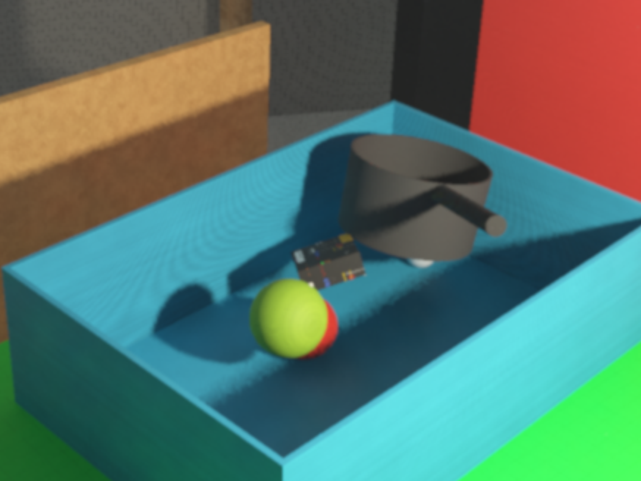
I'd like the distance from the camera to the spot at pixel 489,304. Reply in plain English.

1.49 m.

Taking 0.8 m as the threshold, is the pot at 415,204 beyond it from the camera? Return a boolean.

true

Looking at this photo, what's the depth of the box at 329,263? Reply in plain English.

About 1.36 m.

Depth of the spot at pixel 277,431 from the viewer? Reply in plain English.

It's about 1.27 m away.

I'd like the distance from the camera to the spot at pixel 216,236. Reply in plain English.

I'd estimate 1.43 m.

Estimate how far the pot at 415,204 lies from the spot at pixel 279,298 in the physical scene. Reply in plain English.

roughly 0.21 m

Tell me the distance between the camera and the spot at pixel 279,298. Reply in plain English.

1.26 m, roughly.

